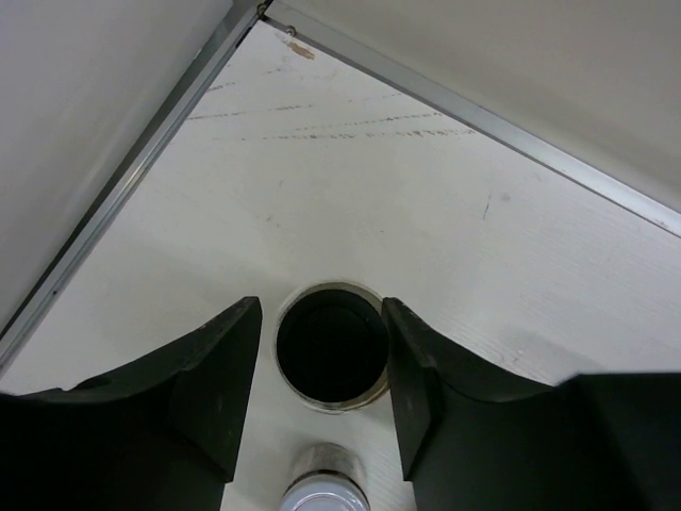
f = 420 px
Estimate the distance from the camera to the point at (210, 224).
~380 mm
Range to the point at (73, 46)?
~334 mm
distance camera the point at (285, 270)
~371 mm
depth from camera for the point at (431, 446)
~77 mm
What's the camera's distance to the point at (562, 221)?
~377 mm
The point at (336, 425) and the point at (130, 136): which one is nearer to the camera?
The point at (336, 425)
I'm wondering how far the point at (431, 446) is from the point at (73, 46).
~403 mm
